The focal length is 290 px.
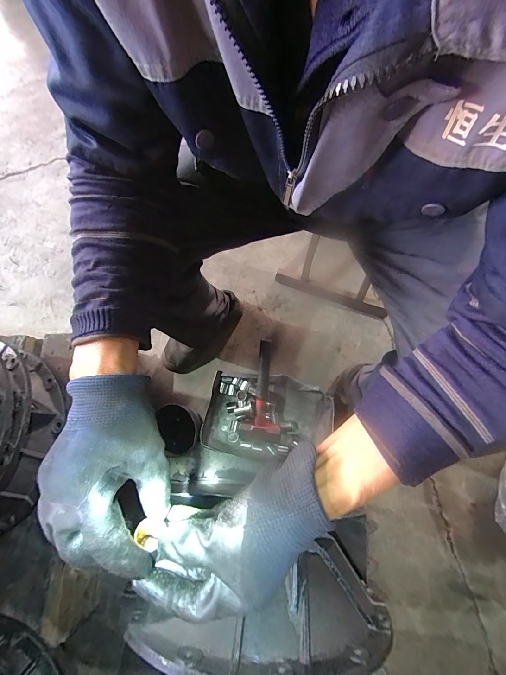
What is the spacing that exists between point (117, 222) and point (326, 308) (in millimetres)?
633

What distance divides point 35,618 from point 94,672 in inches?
9.95

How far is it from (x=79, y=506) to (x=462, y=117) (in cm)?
32.9

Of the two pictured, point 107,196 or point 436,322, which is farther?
point 436,322

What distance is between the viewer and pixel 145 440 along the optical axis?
0.784ft

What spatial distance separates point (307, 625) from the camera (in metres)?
0.34

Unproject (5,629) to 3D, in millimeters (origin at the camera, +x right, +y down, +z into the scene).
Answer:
(-422, 499, 500)

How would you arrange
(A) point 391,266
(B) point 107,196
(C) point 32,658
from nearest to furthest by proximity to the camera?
(B) point 107,196 → (A) point 391,266 → (C) point 32,658

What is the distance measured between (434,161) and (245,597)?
1.041ft

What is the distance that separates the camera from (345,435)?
24.4cm

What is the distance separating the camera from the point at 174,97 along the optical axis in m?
0.21

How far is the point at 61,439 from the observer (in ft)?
0.75

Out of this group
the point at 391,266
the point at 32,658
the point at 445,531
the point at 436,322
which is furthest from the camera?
the point at 445,531

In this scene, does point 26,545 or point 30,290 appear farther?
point 30,290

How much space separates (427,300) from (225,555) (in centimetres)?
31.2

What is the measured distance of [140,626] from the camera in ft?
1.16

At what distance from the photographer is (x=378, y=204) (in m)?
0.25

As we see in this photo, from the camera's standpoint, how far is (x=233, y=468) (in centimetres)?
71.7

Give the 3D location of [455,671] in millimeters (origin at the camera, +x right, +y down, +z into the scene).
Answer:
(407, 673, 590)

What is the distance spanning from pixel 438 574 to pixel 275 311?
0.71 metres

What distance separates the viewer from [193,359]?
0.78m

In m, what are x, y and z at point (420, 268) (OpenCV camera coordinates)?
(0.199, -0.082, 0.349)

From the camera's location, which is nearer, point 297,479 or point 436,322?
point 297,479
